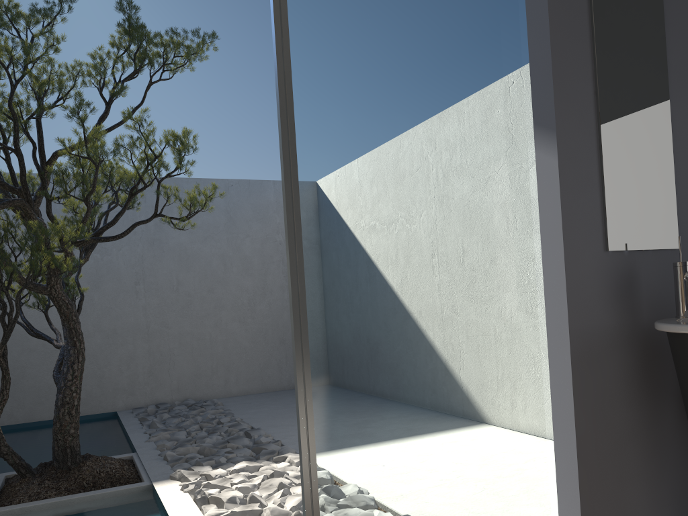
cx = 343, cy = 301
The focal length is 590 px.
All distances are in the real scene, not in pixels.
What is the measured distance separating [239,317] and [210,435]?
2.54 m

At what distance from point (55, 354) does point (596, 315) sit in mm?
6238

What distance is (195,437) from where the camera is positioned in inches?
204

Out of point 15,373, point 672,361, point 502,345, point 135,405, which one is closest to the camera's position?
point 502,345

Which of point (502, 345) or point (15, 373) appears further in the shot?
point (15, 373)

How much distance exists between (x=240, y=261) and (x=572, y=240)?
6.02m

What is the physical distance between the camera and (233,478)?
12.3 feet

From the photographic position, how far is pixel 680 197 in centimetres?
216

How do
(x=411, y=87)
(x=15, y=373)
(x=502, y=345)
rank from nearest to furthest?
(x=411, y=87) → (x=502, y=345) → (x=15, y=373)

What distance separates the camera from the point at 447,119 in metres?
1.88

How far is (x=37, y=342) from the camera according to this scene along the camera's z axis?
21.6ft

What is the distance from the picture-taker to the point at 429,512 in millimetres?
1813

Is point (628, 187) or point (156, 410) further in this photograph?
point (156, 410)

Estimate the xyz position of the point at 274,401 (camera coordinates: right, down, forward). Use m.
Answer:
(-0.81, 1.17, 6.90)

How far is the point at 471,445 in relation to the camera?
188 centimetres

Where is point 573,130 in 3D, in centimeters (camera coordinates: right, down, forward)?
(75, -56, 195)

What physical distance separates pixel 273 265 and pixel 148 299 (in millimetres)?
1636

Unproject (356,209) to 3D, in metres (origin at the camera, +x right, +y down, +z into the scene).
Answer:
(0.04, -0.27, 1.74)

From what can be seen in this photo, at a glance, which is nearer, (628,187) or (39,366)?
(628,187)

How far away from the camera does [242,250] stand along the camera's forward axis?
7.59 metres

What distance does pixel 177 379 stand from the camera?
721cm

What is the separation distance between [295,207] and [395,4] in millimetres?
727

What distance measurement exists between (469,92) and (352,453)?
3.92ft
